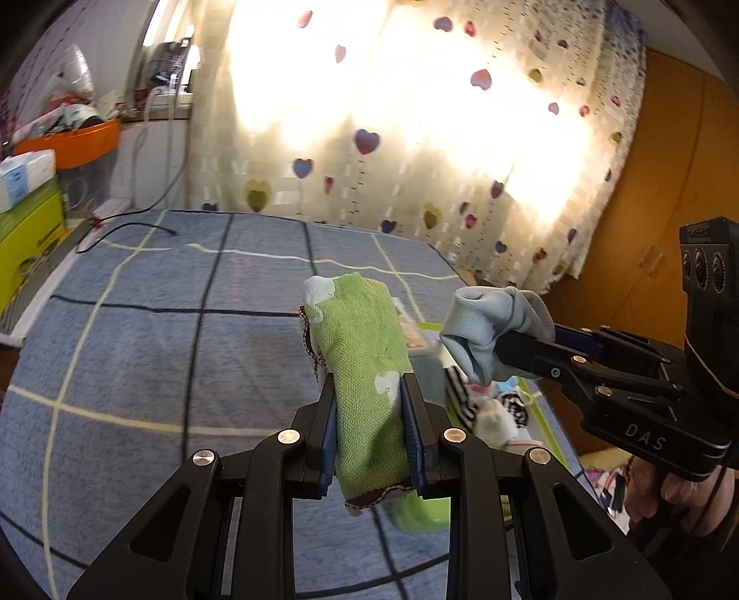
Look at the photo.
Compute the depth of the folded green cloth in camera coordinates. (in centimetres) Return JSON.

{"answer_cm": 10.9}

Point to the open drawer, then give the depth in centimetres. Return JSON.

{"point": null, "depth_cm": null}

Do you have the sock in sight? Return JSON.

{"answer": true}

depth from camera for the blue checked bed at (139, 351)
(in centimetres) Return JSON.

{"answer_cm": 23.8}

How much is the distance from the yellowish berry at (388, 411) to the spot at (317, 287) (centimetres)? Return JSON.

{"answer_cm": null}

